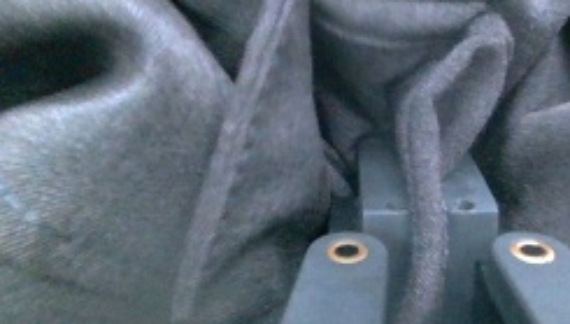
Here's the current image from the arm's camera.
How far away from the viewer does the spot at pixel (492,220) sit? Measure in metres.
~0.084 metres
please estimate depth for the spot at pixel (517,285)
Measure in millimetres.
~67 millimetres
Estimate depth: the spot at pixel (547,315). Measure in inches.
~2.4 inches
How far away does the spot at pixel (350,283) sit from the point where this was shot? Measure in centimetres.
~6.9 centimetres
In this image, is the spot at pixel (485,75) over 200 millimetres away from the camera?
No
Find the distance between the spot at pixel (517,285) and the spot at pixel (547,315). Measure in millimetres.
~7 millimetres
